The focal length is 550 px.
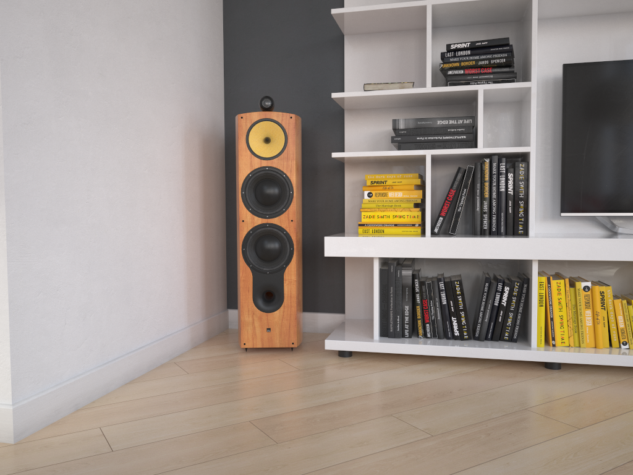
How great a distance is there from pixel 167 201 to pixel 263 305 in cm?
59

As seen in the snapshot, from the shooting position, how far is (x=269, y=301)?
7.68 ft

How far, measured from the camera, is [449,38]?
8.16 ft

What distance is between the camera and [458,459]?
1333mm

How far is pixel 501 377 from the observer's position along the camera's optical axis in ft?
6.48

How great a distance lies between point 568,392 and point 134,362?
1.50 metres

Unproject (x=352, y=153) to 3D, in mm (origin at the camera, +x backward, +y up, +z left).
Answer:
(-2316, 356, -153)

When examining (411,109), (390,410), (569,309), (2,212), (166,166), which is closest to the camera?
(2,212)

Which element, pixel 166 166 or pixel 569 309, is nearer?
pixel 569 309

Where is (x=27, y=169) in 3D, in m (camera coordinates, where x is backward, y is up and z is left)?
(-1.49, 0.19, 0.79)

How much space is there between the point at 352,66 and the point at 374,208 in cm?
72

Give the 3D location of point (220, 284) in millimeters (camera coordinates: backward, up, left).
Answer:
(-2760, -235, 481)

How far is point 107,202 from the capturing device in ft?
6.04

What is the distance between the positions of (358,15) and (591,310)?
1.51 metres

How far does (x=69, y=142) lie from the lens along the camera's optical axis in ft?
5.44

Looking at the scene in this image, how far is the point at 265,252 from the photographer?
231 cm

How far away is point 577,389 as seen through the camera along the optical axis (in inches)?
72.6

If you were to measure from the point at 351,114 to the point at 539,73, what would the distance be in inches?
33.4

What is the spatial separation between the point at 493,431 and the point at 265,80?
1941 mm

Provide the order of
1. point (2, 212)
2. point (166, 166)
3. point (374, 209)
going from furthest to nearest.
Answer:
point (374, 209) > point (166, 166) > point (2, 212)

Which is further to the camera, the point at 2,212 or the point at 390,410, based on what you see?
the point at 390,410

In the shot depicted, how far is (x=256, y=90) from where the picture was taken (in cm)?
274

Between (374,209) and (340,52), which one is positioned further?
(340,52)
